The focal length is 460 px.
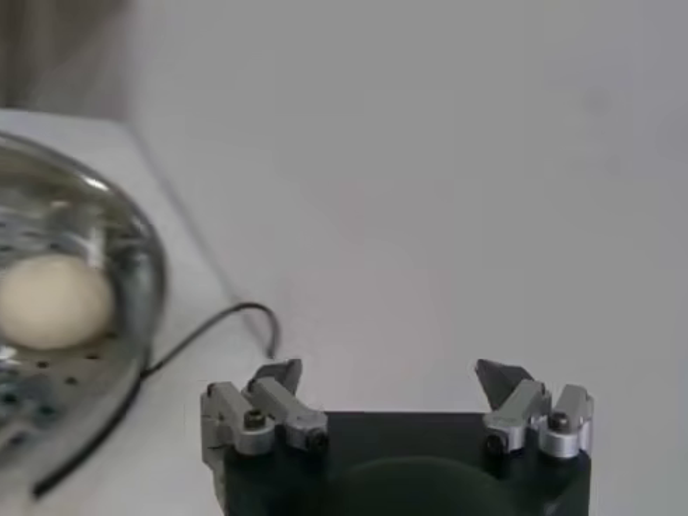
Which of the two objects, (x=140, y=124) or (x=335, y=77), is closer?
(x=335, y=77)

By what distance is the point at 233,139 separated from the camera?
0.646 metres

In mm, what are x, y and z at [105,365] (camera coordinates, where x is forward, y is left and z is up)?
(348, 176, -80)

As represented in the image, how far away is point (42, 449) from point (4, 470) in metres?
0.016

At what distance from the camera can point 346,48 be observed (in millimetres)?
475

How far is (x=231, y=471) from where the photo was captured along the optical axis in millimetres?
137

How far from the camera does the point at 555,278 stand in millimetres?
328

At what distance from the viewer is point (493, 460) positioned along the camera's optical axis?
5.44 inches

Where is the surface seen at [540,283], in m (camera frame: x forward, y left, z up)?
(0.337, -0.148, -0.020)

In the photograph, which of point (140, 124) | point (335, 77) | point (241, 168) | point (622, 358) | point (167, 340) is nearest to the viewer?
point (622, 358)

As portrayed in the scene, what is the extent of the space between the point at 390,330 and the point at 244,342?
24.1 cm

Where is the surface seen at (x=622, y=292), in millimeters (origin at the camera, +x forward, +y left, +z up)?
(295, -186, -23)

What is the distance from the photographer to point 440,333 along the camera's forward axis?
1.342ft

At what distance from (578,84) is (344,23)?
262 millimetres

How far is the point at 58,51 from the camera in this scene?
1143 mm

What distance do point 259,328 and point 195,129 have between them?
1.080ft

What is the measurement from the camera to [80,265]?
357 mm

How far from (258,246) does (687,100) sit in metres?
0.482

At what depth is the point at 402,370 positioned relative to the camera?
17.51 inches

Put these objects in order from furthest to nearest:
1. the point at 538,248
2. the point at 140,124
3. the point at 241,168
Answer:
the point at 140,124
the point at 241,168
the point at 538,248

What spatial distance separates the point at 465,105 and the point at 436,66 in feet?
0.160

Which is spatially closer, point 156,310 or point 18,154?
point 156,310

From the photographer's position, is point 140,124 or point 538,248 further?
point 140,124
